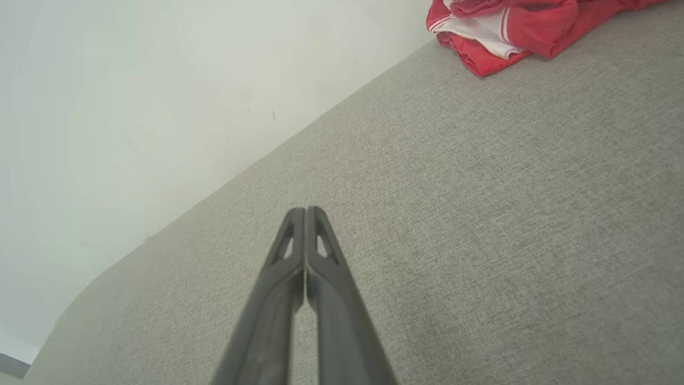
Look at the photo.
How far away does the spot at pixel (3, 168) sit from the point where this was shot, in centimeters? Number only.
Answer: 62
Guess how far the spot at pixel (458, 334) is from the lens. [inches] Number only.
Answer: 6
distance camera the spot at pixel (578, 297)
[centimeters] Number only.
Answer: 14
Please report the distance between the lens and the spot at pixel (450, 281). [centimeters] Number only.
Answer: 18
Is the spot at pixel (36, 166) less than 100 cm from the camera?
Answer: yes
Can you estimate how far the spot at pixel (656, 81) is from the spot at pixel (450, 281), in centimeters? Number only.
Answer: 17
